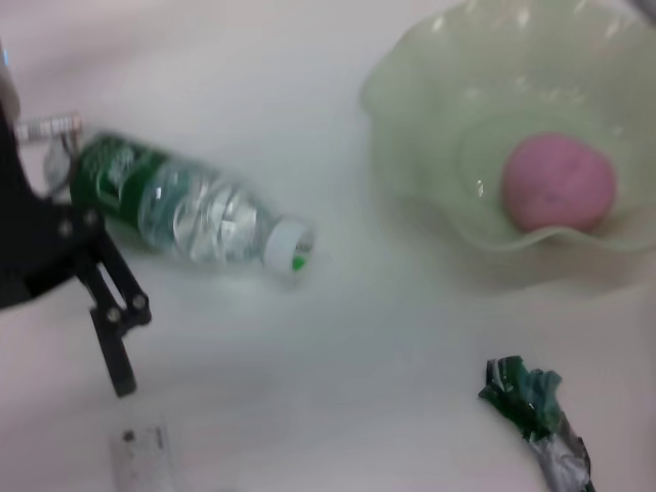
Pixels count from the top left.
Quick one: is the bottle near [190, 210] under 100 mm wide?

yes

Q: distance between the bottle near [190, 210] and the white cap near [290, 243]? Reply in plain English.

The bottle near [190, 210] and the white cap near [290, 243] are 63 mm apart.

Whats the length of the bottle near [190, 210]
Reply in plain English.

At full length, the bottle near [190, 210] measures close to 182 mm.

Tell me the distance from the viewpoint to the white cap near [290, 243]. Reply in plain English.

Along the camera's viewing axis, the white cap near [290, 243] is 351 mm out.

